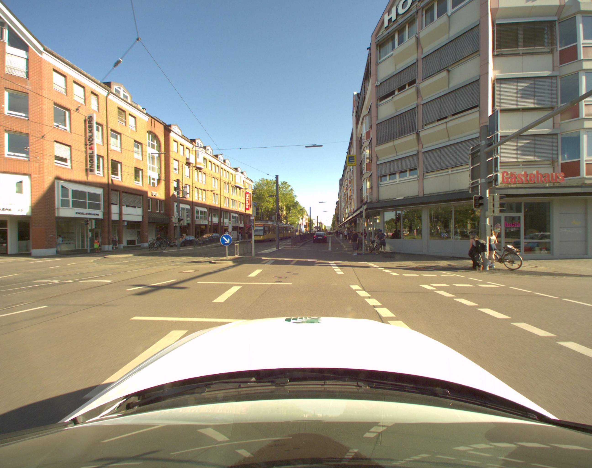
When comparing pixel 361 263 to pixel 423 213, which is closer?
pixel 361 263

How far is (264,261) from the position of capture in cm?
1203

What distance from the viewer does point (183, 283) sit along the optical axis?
6.83 metres

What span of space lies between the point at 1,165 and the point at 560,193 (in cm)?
3673

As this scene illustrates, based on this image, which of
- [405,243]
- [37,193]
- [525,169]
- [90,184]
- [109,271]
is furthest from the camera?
[90,184]

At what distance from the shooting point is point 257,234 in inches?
1312

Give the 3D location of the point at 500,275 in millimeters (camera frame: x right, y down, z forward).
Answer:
(7478, 1574, 8287)

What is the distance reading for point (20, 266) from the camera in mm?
11150

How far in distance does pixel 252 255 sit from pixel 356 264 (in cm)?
704

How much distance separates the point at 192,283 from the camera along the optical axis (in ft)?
22.2

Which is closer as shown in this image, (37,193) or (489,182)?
(489,182)

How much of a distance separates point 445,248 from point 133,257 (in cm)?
2016

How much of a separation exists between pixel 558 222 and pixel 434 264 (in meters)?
7.77

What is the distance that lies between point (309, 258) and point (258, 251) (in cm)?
533

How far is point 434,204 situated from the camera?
561 inches

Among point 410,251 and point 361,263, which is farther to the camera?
point 410,251

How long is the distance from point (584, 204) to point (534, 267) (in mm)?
6095

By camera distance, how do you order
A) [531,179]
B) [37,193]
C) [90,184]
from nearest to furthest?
[531,179], [37,193], [90,184]

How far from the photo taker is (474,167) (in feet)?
35.5

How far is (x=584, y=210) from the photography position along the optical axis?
1191 centimetres

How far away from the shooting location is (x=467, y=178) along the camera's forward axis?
40.9ft

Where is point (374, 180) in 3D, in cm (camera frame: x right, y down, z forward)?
(567, -391, 1686)

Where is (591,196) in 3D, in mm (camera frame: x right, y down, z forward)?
(15336, -1859, 11654)
